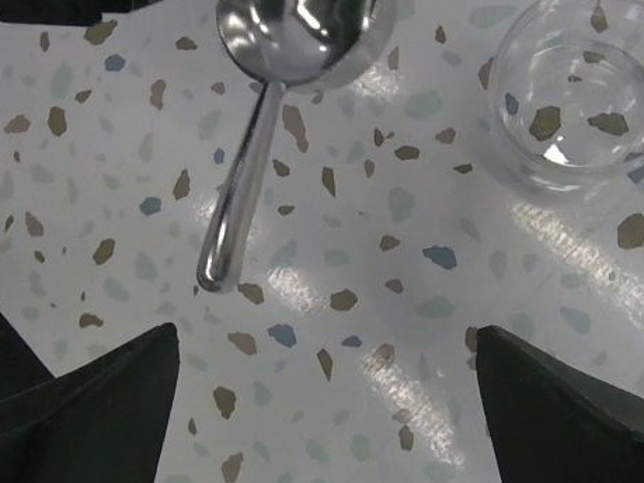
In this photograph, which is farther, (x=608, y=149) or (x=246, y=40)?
(x=608, y=149)

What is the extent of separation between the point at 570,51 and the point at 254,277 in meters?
0.21

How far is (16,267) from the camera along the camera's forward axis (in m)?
0.39

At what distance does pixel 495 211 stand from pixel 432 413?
11.5cm

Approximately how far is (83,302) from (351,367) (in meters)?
0.19

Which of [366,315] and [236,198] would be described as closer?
[236,198]

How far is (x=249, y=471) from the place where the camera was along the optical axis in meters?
0.33

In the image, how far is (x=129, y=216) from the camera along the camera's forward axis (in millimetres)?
363

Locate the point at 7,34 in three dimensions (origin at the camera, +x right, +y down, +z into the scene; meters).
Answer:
(-0.224, -0.147, 0.401)

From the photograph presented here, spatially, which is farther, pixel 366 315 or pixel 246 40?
pixel 366 315

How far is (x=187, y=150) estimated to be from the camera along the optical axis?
1.158 ft

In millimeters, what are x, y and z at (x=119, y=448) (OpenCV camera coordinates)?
(-40, 41, 107)

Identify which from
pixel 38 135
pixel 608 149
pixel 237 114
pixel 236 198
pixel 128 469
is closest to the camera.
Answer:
pixel 128 469

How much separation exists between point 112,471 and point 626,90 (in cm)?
29.0

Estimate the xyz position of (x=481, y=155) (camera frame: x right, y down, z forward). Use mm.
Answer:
(87, -46, 300)

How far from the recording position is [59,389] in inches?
3.85

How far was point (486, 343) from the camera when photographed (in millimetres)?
141

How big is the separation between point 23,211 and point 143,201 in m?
0.10

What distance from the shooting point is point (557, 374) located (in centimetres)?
10.3

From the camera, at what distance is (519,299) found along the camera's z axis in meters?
0.29

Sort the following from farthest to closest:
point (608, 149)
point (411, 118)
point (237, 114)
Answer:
point (237, 114) > point (411, 118) > point (608, 149)

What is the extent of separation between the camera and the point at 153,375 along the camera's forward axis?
128 mm

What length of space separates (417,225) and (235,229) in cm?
16.4
